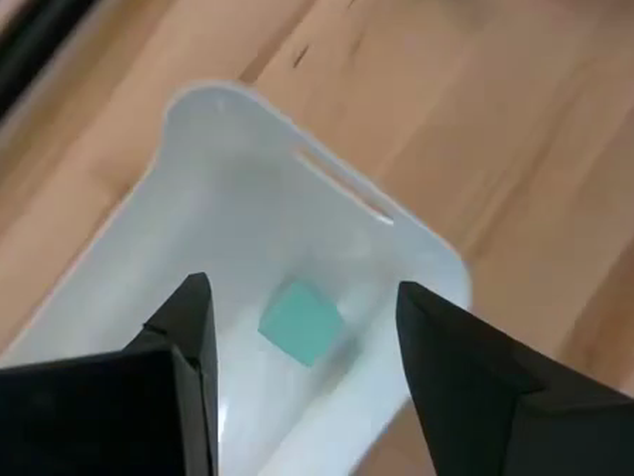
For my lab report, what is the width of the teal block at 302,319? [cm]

4.0

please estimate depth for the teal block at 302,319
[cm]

23.3

